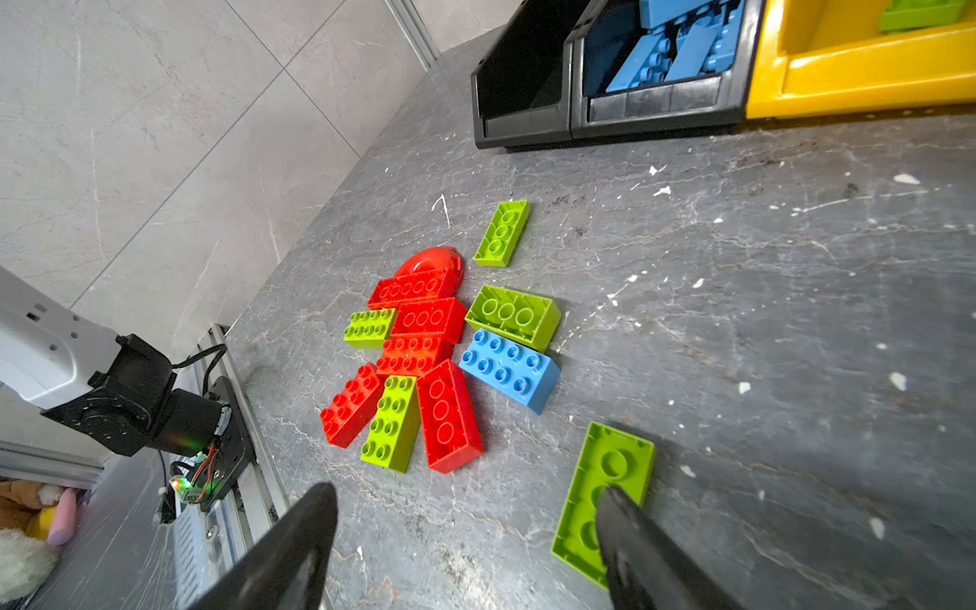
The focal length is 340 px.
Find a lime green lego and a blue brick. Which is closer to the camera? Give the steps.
Lime green lego: pixel (388, 450), depth ≈ 24.3 cm
Blue brick: pixel (520, 371), depth ≈ 21.8 cm
Comparison: 21.8 < 24.3
Closer: blue brick
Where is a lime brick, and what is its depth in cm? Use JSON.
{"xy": [503, 234], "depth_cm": 31.4}
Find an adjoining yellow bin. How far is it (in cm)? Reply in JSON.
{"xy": [828, 66], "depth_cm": 18.0}
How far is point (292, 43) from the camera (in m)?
0.645
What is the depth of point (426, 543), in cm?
21.5
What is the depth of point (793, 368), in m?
0.161
